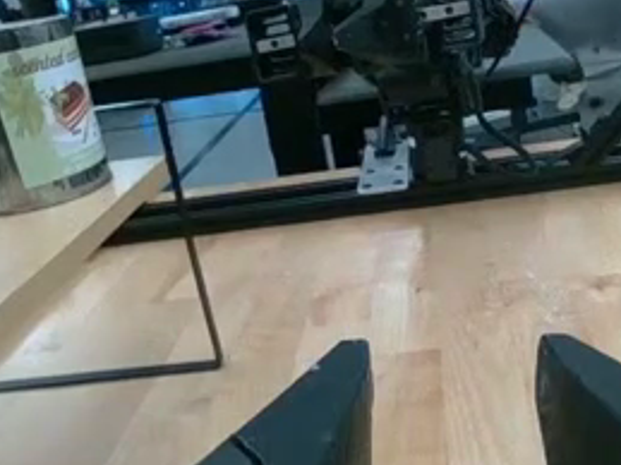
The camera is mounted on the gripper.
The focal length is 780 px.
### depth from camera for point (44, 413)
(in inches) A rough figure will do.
20 in

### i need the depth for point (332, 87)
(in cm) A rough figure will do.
109 cm

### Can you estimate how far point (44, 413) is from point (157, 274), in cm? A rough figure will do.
22 cm

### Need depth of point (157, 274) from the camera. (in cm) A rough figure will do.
71 cm

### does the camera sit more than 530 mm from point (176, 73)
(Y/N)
Y

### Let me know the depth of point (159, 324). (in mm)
605 mm

